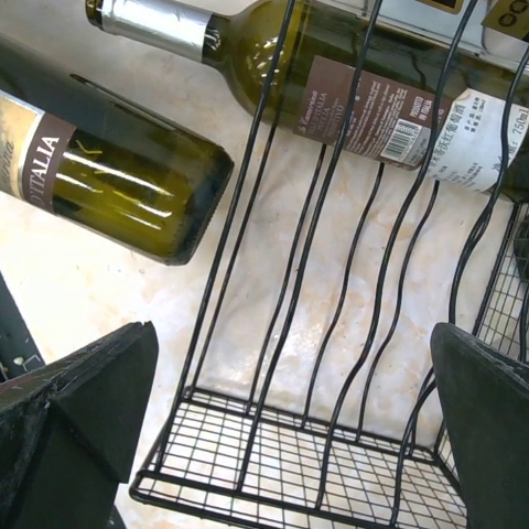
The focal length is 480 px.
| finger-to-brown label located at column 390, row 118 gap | 16 cm |
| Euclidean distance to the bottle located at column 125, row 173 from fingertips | 13 cm |
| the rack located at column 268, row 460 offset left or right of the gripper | left: 2 cm |
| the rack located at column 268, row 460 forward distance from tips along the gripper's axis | 4 cm |
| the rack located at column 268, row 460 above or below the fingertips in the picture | below |
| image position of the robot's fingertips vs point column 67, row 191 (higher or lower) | lower |
